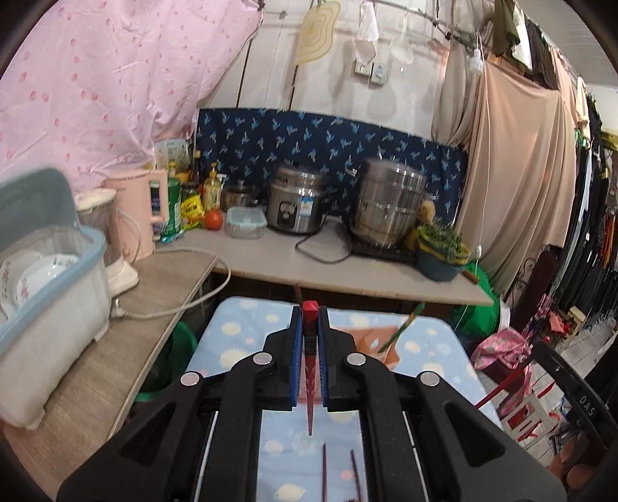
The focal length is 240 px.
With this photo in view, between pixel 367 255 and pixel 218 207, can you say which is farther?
pixel 218 207

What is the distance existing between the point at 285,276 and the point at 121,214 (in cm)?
49.7

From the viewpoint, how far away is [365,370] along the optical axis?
0.068 metres

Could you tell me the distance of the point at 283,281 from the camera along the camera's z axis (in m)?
0.683

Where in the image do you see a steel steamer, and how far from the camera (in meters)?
(390, 205), 0.810 meters

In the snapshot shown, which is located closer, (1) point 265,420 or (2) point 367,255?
(1) point 265,420

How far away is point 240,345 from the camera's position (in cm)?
47.4

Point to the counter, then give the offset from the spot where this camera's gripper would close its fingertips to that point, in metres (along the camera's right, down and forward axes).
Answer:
(270, 258), offset (-0.126, -0.007, 0.636)

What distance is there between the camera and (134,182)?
468mm

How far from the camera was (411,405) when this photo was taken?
0.058m

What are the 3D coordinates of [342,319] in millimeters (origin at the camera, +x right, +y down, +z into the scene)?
(85, 183, 608)

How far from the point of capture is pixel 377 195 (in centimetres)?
81.9

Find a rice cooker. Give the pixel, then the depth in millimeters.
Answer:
[295, 207], 895 millimeters

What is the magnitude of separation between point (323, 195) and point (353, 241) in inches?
8.74

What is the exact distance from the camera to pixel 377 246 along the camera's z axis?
0.896m

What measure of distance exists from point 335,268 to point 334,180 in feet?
1.818

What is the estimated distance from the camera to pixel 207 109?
968mm

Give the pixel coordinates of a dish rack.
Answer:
[50,278]

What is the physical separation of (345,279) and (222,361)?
0.446 metres

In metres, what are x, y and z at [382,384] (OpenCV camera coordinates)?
(0.022, 0.040, 0.060)

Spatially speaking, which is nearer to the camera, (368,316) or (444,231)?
(368,316)
